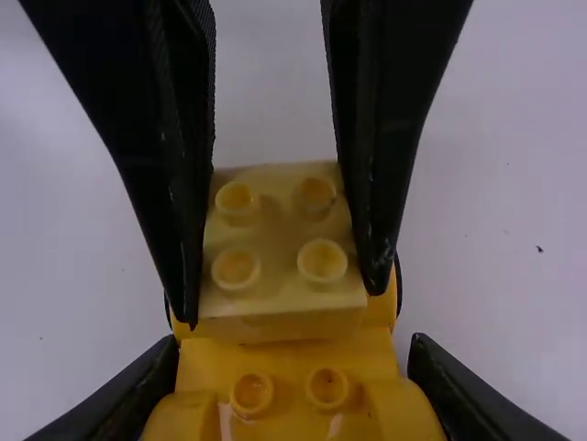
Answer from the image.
Find the depth of the spot at pixel (324, 254). 7.6cm
Find the depth of the spot at pixel (134, 324). 11.3cm
Find the depth of the spot at pixel (427, 405). 7.0cm
Find the depth of the spot at pixel (470, 277). 12.0cm
Find the depth of the spot at pixel (421, 191). 14.2cm
Find the depth of the spot at pixel (61, 141). 16.4cm
The spot at pixel (202, 55) — depth? 8.8cm
